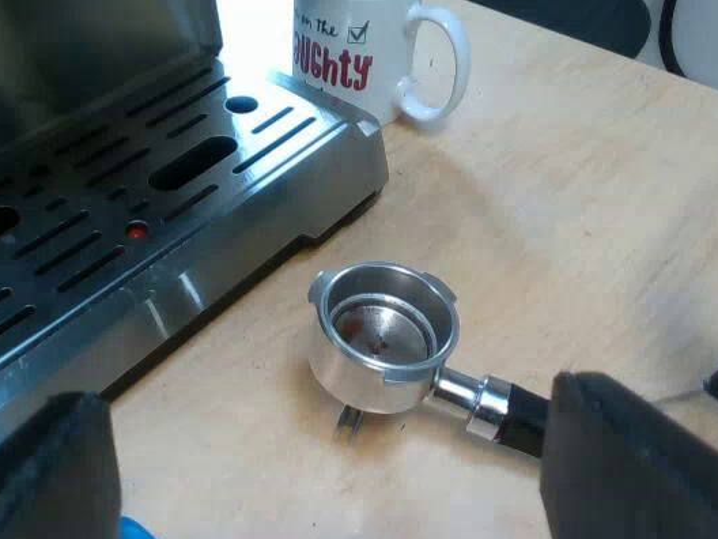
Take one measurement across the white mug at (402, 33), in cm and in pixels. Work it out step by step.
True span ≈ 10.7 cm
Opposite edges: (295, 31), (466, 35)
Span in the image = √((466 − 295)² + (35 − 31)²) = 171 px
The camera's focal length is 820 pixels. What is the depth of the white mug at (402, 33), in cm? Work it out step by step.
Depth = focal length × true span ÷ span in the image = 820 × 10.7 ÷ 171 = 51.3 cm
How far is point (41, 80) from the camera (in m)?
0.420
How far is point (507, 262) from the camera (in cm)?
46.3
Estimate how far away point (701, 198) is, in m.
0.512
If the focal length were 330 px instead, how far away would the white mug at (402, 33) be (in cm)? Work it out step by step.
Depth = focal length × true span ÷ span in the image = 330 × 10.7 ÷ 171 = 20.6 cm
